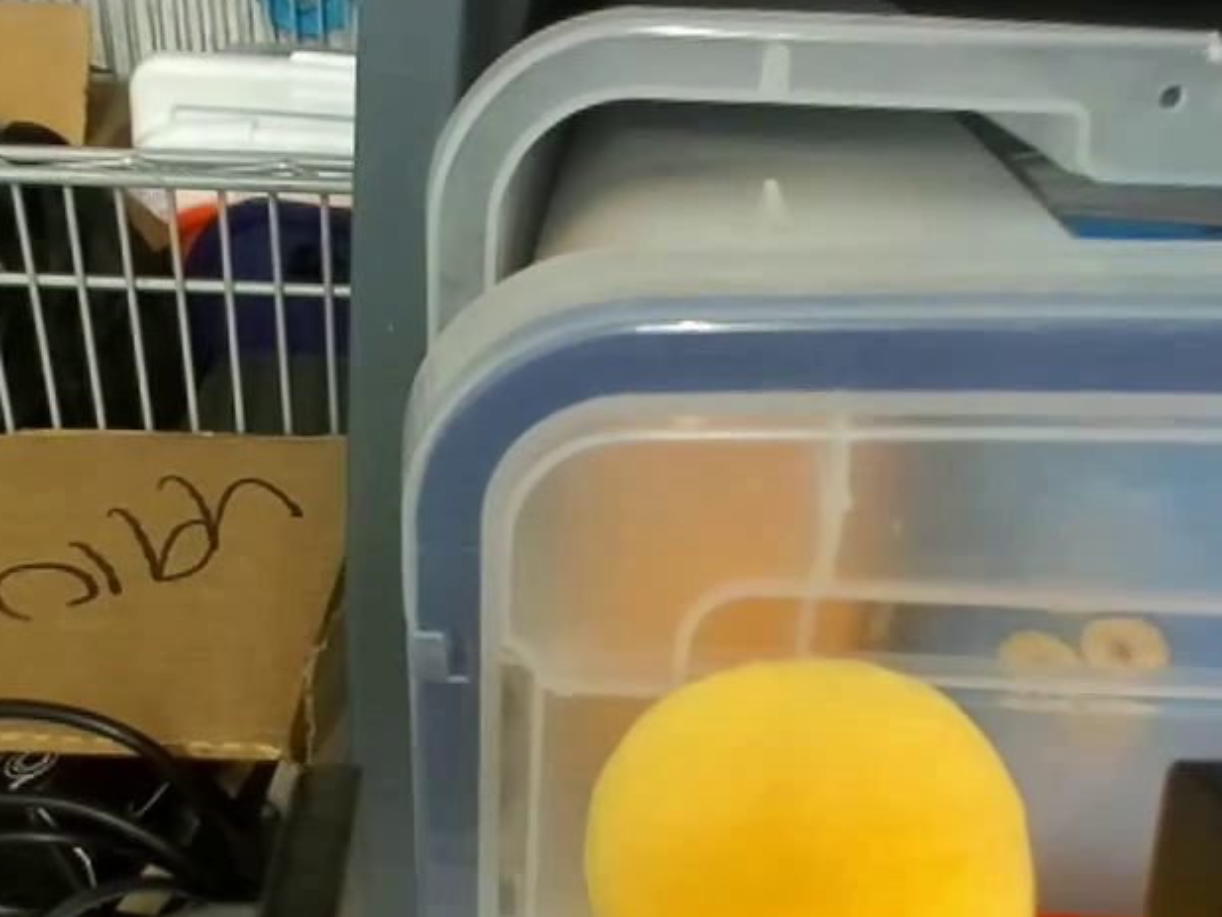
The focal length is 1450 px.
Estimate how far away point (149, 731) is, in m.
0.45
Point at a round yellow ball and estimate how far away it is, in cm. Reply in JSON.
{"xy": [807, 886], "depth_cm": 20.1}
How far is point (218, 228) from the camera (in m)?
0.60
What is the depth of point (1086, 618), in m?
0.23
